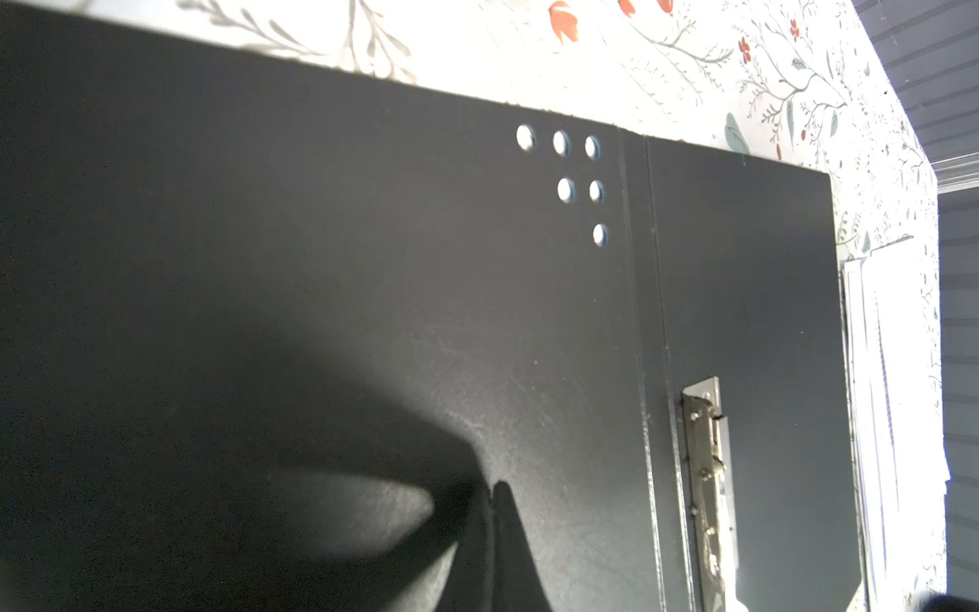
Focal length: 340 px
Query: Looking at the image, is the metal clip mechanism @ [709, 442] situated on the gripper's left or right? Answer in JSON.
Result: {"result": "right"}
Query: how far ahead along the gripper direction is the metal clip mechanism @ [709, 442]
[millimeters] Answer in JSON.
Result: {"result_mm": 45}
